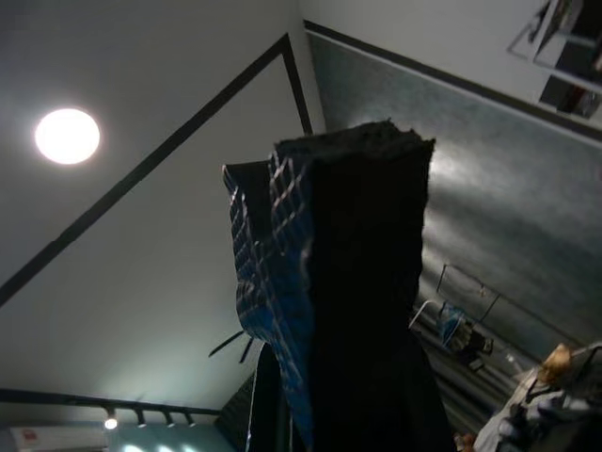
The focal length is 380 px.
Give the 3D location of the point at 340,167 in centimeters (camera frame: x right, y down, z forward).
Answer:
(0.7, -1.0, 7.2)

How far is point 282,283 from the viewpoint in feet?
0.26

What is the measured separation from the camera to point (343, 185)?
7.2cm

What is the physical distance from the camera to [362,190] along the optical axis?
73 millimetres

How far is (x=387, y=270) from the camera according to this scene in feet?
0.26

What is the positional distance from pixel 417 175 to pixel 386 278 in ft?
0.07

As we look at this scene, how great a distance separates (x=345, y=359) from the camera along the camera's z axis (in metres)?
0.08

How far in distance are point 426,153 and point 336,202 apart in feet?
0.07

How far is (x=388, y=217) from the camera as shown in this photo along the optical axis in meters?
0.08

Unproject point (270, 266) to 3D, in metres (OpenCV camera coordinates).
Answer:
(-0.007, 0.010, 0.082)

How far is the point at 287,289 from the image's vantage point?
7.9 centimetres

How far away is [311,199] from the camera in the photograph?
0.236ft

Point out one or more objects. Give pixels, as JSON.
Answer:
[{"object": "round lamp", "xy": [67, 135]}]
